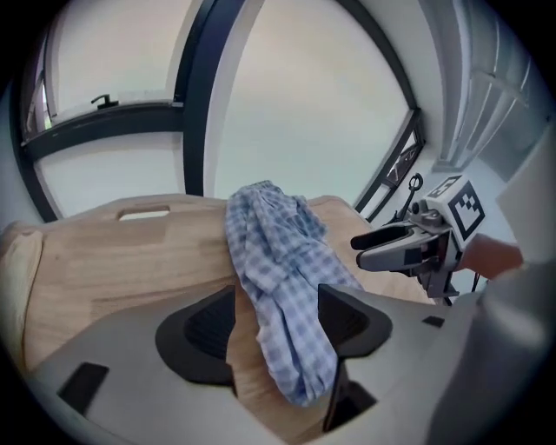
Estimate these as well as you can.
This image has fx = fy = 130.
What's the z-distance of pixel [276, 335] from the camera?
4.3in from the camera.
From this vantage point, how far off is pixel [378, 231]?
Depth: 7.5in.
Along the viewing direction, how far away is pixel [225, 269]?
It's about 7.1in away.
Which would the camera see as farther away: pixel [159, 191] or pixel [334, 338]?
Probably pixel [159, 191].
